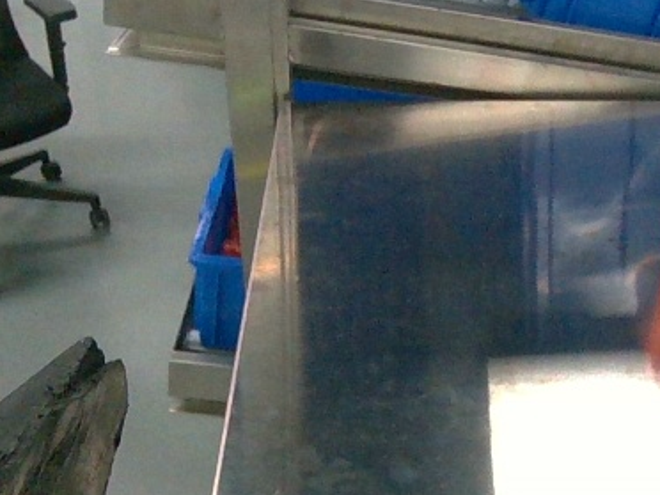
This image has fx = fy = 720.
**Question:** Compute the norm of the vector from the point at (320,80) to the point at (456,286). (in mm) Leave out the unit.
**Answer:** 369

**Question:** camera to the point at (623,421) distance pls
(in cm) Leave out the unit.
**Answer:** 36.7

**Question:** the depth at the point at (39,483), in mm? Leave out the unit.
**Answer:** 81

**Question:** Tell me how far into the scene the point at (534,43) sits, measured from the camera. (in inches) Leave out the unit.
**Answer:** 29.7

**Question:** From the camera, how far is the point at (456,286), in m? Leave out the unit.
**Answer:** 0.466

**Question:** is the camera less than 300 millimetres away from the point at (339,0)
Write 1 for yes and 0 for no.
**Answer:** 0

